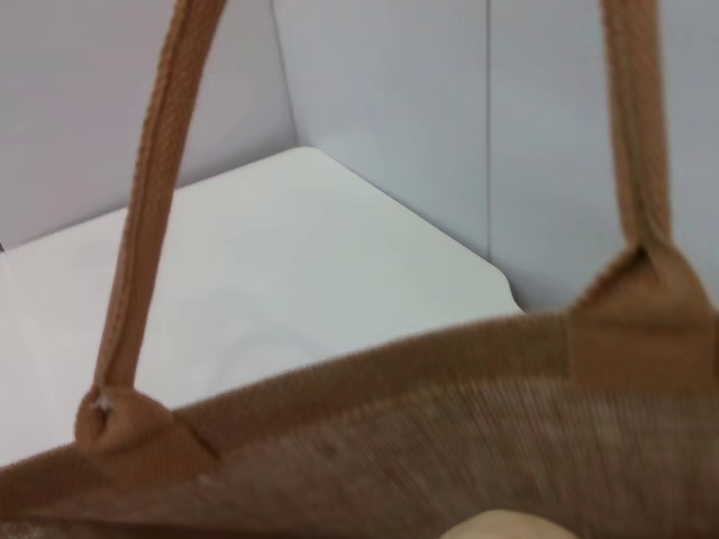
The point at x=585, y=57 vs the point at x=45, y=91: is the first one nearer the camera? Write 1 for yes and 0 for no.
1
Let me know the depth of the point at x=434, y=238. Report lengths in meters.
It's roughly 0.672 meters from the lens.
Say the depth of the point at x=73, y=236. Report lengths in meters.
Approximately 0.749 meters.
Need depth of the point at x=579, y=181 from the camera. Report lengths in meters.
Its depth is about 0.482 meters.
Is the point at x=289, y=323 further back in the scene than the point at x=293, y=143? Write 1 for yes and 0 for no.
0
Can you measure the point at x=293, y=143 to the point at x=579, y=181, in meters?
Close to 0.478 meters.
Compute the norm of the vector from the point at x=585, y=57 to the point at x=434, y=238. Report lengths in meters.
Looks like 0.271 meters.
